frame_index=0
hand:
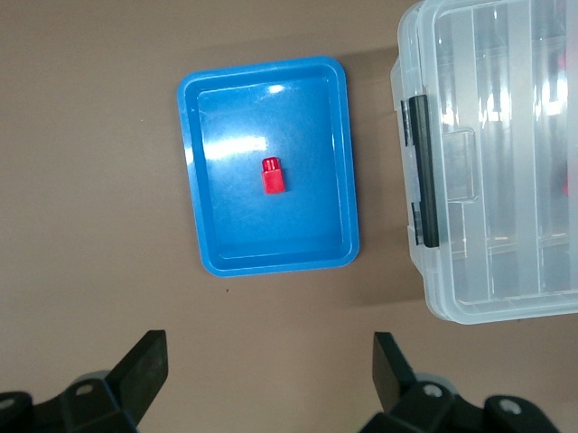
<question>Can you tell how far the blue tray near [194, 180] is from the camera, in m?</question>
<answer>Approx. 0.569 m.</answer>
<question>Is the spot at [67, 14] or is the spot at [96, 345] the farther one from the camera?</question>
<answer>The spot at [96, 345].</answer>
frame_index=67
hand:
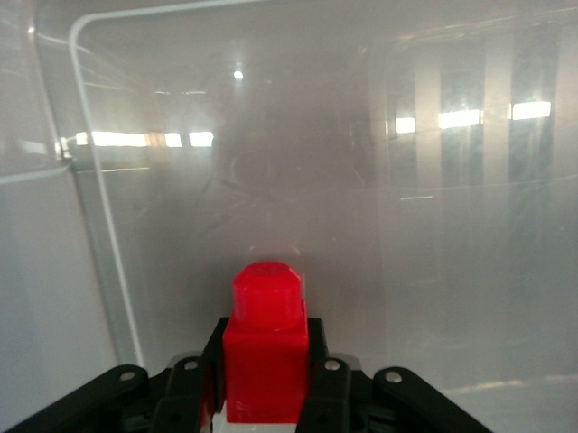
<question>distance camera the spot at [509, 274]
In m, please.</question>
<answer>Approx. 0.157 m.</answer>
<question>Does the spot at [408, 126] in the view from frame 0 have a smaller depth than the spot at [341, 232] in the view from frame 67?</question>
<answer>No.</answer>
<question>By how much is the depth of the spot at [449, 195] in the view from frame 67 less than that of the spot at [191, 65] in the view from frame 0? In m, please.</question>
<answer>0.413 m.</answer>
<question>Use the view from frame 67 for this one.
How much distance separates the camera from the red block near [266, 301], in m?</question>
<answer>Approx. 0.127 m.</answer>
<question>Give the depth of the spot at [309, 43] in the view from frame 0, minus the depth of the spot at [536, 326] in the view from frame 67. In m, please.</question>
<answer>0.390 m.</answer>
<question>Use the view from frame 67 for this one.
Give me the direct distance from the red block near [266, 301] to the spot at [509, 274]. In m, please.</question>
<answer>Approx. 0.112 m.</answer>
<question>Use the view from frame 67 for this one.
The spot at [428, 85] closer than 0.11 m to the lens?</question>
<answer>No.</answer>
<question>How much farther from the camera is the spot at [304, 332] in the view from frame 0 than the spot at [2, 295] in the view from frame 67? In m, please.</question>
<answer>0.465 m.</answer>
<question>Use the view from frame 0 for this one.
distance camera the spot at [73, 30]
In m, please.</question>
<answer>Approx. 0.561 m.</answer>
